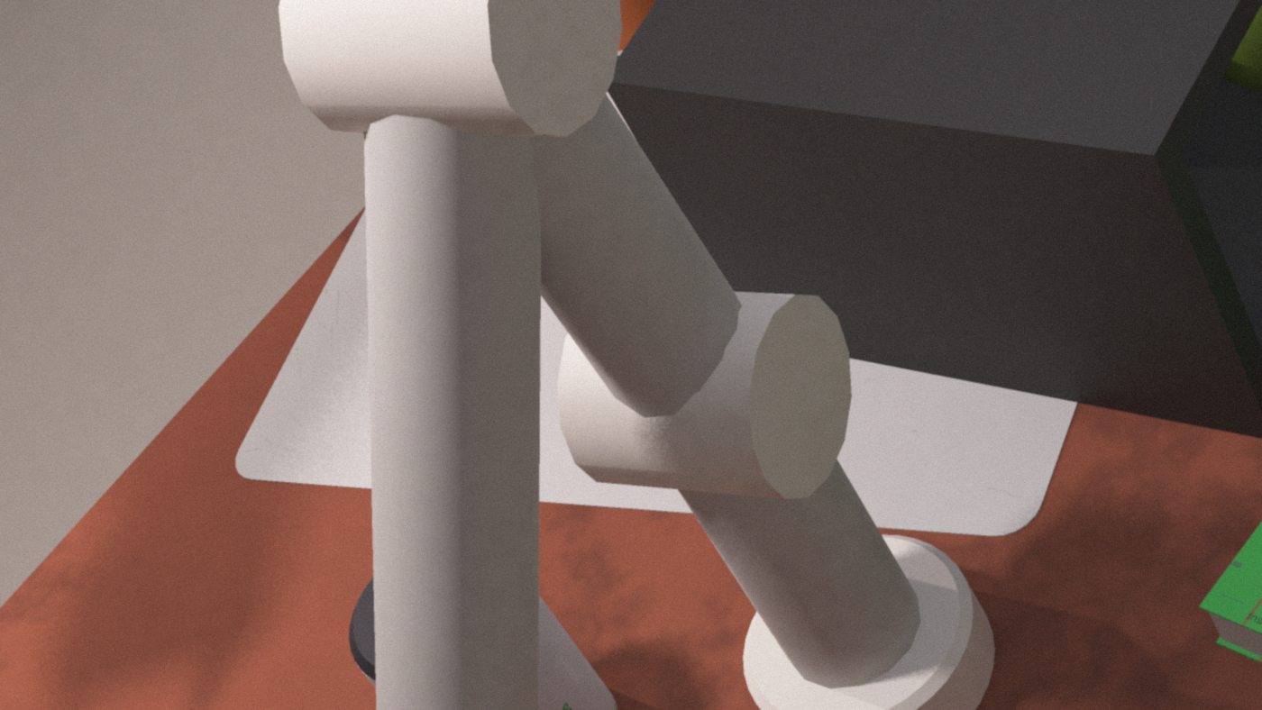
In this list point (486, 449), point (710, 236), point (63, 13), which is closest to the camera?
point (486, 449)

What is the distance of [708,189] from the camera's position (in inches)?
50.78

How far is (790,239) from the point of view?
128.9 cm

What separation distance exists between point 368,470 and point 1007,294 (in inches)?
13.60

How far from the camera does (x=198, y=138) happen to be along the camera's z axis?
297.1 cm

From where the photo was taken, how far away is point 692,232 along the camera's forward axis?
104.0 centimetres

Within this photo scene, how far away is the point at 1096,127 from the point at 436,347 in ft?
0.951

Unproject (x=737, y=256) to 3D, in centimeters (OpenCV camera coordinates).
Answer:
(4.6, -4.3, 132.4)

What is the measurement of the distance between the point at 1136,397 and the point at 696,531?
20.1 centimetres

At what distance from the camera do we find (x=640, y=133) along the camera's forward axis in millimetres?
1281

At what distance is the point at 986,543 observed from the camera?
1.250m

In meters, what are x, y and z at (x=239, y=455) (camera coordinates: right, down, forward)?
(-0.189, 0.049, 1.471)

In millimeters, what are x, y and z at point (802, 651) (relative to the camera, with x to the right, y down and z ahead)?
(66, 115, 1174)

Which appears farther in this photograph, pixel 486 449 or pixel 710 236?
pixel 710 236

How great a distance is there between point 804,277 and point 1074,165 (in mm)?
198

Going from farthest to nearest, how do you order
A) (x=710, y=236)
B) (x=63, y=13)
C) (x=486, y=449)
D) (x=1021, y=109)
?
1. (x=63, y=13)
2. (x=710, y=236)
3. (x=1021, y=109)
4. (x=486, y=449)

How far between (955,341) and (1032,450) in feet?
0.188

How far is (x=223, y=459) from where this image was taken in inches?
58.08

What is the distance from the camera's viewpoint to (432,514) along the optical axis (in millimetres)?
1006

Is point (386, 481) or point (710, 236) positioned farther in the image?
point (710, 236)

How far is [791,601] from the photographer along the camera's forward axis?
3.762ft

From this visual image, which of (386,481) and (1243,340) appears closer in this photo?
(386,481)

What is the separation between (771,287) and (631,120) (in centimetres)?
10.8
